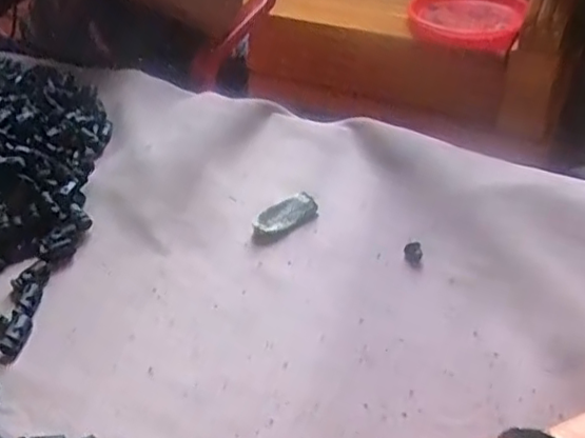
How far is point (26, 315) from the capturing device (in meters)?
0.44

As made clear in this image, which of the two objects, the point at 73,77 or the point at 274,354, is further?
the point at 73,77

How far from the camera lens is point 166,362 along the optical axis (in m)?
0.42

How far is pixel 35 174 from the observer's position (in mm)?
528

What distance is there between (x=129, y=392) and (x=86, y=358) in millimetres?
42

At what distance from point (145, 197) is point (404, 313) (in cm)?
23.5

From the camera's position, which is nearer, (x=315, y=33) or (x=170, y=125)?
(x=170, y=125)

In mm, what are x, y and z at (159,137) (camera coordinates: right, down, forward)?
(-123, -76, 590)

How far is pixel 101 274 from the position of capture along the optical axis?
1.568 ft

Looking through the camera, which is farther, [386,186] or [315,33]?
[315,33]

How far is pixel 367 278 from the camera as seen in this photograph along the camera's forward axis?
479mm

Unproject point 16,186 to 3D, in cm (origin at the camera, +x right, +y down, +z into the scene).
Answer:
(-22.3, -2.6, 51.3)

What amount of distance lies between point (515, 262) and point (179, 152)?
0.30 meters

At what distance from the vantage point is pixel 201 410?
39.0 centimetres

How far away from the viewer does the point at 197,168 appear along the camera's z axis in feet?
1.84

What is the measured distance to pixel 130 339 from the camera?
1.415ft

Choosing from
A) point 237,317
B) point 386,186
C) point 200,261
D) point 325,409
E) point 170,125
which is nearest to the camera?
point 325,409

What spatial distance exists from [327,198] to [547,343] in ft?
0.69

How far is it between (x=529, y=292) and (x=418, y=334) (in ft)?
0.28

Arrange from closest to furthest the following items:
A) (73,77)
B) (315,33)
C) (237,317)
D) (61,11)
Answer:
(237,317)
(73,77)
(61,11)
(315,33)

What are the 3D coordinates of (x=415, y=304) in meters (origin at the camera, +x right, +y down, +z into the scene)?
(0.087, 0.061, 0.451)

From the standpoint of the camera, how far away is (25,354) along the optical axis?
42.2 cm

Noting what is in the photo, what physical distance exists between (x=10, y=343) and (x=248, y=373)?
163 millimetres
